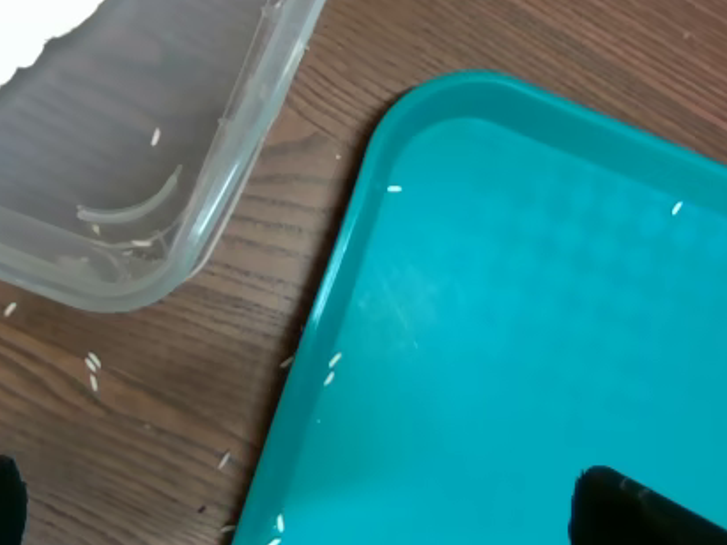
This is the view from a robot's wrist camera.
Query: camera to the spot at (642, 460) distance pls
Give it in meters. Return JSON.
Result: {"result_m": 0.268}
Query: Is the camera more than 0.1 m away from the spot at (506, 130)? Return JSON.
Result: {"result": true}
Query: Find a large teal serving tray and give the pixel. Return JSON.
Result: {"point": [582, 285]}
